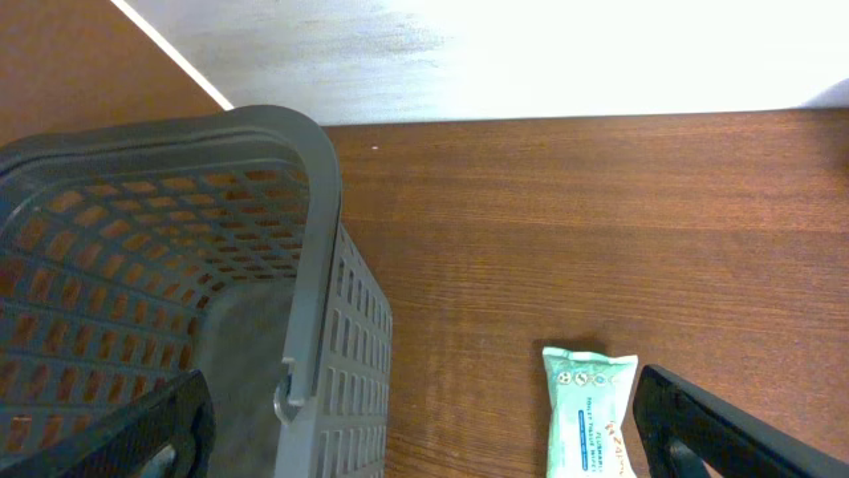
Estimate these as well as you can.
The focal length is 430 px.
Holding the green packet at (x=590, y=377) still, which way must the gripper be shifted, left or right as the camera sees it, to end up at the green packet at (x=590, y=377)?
right
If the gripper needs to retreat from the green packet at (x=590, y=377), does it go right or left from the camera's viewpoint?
left
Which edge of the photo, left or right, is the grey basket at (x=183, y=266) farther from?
right
